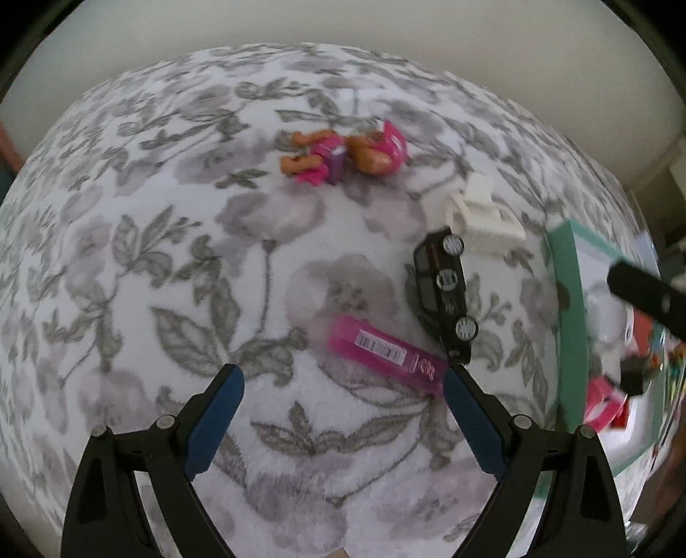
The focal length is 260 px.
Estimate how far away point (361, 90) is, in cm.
20.9
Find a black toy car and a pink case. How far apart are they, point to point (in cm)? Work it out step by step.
Black toy car: pixel (444, 292), depth: about 12.2 cm
Pink case: pixel (388, 354), depth: about 12.7 cm
Offset in the image plane: about 4.1 cm
Depth offset = 12.7 - 12.2 = 0.5 cm
Total distance = sqrt(offset in the image plane^2 + depth offset^2) = sqrt(4.1^2 + 0.5^2) = 4.1 cm
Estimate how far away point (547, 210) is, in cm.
19.3
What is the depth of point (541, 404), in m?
0.136
